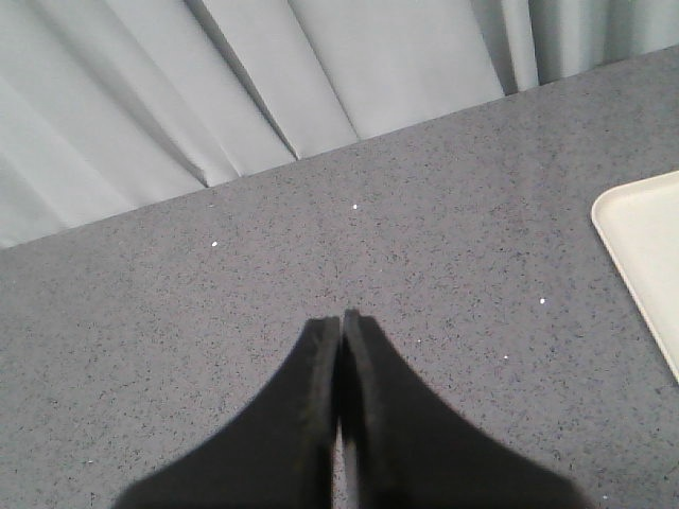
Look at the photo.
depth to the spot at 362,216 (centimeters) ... 59.8
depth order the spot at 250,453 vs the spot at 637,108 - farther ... spot at 637,108
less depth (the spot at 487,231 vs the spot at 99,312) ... spot at 487,231
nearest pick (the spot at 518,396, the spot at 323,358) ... spot at 323,358
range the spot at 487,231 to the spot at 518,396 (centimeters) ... 17.2
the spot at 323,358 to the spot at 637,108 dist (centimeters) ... 58.5
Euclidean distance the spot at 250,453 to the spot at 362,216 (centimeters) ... 53.5
